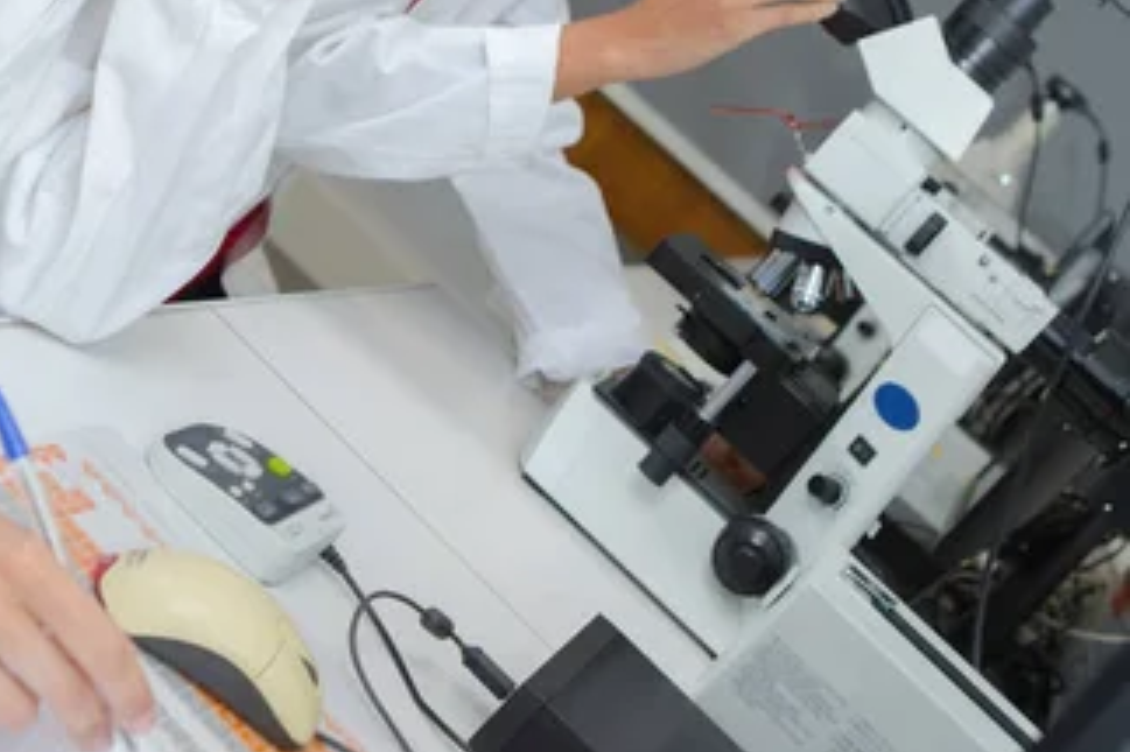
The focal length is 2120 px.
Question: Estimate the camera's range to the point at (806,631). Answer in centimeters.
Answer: about 93.3 cm

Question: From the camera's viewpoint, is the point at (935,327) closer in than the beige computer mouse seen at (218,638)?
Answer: no

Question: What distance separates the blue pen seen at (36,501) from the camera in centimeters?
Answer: about 74.9 cm

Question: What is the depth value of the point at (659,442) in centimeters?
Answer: about 108.6 cm

